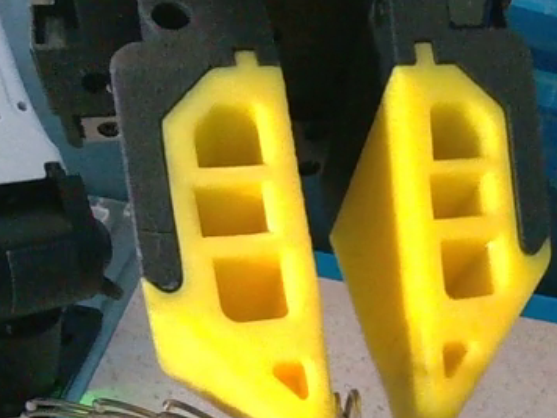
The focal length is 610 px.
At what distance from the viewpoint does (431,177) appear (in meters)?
0.100

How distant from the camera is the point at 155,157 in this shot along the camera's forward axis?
0.305 feet

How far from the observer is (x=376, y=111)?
0.111m

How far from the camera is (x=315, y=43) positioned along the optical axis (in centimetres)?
12.4

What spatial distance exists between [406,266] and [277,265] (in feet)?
0.071

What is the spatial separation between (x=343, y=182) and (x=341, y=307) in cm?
46.6

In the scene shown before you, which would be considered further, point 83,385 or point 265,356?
point 83,385

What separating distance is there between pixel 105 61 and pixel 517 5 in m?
0.567

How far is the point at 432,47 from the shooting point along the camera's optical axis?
0.105 m

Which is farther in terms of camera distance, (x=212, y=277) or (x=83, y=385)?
(x=83, y=385)

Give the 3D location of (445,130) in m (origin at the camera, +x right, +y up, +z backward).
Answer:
(0.029, 0.014, -0.107)

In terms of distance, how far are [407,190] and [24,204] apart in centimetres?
28.4

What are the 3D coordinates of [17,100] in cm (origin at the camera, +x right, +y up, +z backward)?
(-14.2, 5.9, -35.3)

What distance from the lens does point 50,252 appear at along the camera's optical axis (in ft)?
1.088

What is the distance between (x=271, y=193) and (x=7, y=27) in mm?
626

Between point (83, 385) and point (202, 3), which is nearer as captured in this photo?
point (202, 3)

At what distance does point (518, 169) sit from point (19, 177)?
297 mm

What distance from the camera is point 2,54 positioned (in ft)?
1.166

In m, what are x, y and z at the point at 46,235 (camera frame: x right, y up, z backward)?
(-0.122, -0.015, -0.332)

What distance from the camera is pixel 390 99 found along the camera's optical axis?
10.4 centimetres

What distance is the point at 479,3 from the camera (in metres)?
0.110
